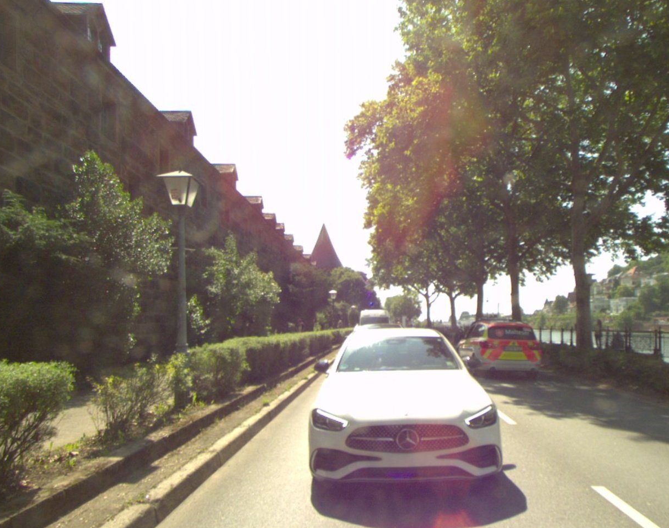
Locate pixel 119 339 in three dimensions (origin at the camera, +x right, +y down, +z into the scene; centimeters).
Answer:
(-495, 183, 1210)

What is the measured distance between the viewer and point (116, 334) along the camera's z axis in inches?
471

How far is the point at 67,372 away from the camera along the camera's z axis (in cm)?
1276

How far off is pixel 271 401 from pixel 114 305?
15.6ft

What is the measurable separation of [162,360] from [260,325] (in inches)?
289

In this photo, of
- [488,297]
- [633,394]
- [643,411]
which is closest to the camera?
[643,411]

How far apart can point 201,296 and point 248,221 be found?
41.4ft

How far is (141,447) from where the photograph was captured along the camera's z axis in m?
5.42

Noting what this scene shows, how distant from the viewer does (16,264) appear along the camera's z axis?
9.31 m

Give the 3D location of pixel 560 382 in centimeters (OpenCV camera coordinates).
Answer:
(648, 337, 1348)

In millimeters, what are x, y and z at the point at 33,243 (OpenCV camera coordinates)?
(-5068, -287, 9151)

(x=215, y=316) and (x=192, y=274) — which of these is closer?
(x=192, y=274)

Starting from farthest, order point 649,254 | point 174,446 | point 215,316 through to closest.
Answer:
point 649,254, point 215,316, point 174,446

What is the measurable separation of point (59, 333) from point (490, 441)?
885 centimetres

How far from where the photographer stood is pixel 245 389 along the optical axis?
396 inches

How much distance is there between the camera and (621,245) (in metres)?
30.7

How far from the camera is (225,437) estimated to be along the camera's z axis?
21.7 ft

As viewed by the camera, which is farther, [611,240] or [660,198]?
[611,240]

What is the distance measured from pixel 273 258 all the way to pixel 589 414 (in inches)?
1301

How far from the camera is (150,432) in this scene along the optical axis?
612cm

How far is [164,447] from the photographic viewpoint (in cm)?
532

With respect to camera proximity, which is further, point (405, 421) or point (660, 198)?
point (660, 198)

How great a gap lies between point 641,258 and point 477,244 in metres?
15.8
